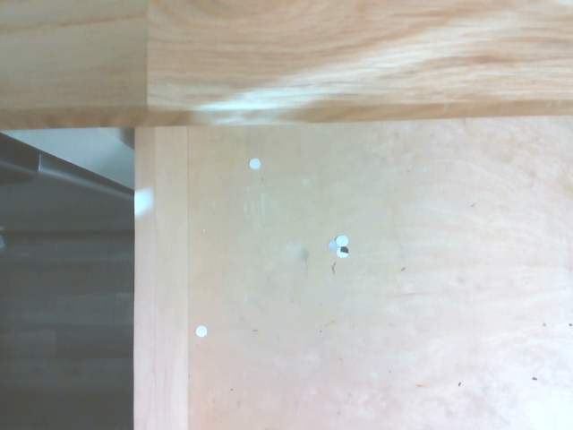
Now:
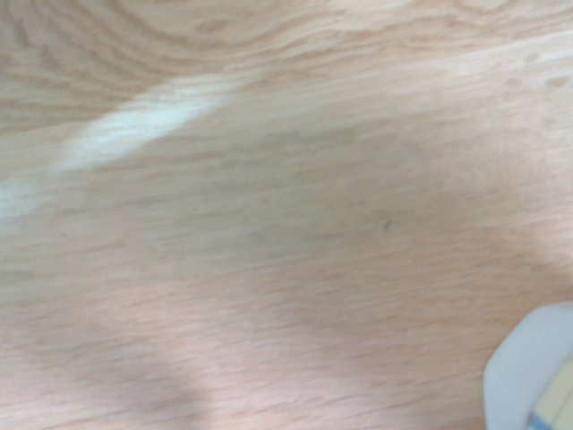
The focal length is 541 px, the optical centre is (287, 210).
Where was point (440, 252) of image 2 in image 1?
out of view
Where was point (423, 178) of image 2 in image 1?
out of view
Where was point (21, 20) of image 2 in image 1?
out of view
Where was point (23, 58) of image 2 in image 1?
out of view
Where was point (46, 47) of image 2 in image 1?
out of view
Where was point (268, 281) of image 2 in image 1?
out of view
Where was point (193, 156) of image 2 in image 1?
out of view
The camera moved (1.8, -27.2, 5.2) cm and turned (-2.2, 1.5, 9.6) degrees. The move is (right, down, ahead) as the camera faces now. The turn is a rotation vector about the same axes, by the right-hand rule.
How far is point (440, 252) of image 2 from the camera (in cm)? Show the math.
Match in image 1: out of view, so can't triangulate
Depth ~ 16.0 cm
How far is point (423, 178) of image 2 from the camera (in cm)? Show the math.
Match in image 1: out of view, so can't triangulate
Depth ~ 16.1 cm
